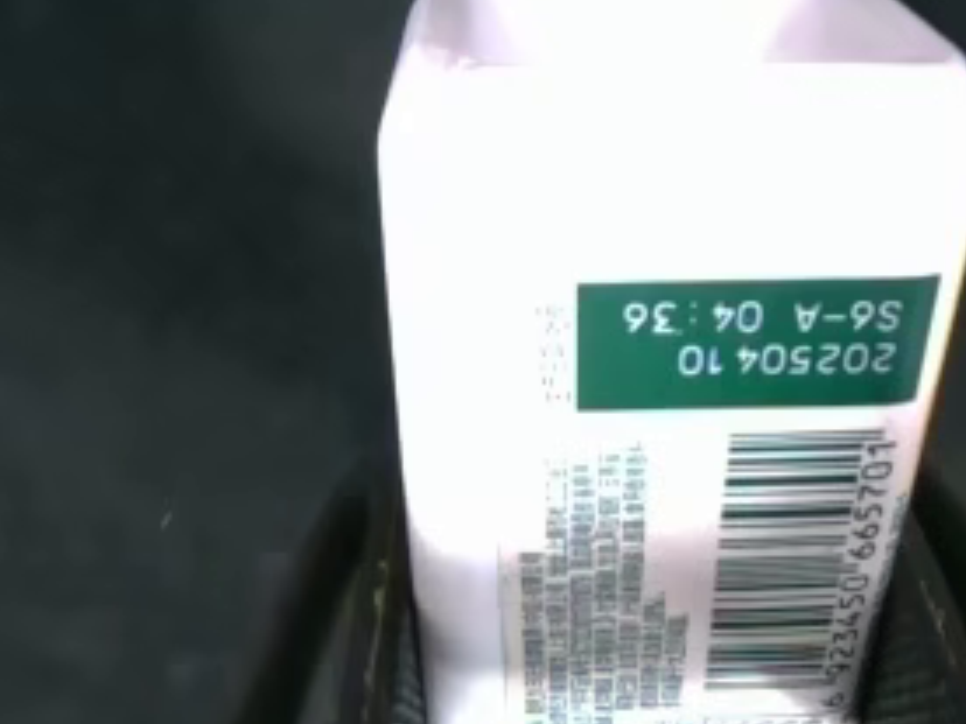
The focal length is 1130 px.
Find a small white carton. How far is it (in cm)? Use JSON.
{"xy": [677, 403], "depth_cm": 8.7}
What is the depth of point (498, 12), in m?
0.09
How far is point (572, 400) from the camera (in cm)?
8.7
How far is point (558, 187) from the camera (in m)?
0.08
